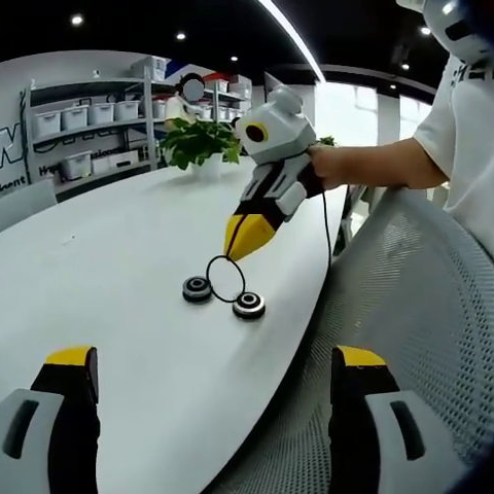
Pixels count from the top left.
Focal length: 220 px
Hey, how wide's the small metal wheel at (x=249, y=308), in inches? Tell me briefly.
Looks like 1.6 in.
how far away is the green plant at (x=197, y=141) from the camera in this shot
Report lengths in inches. Tell me briefly.
About 33.0 in.
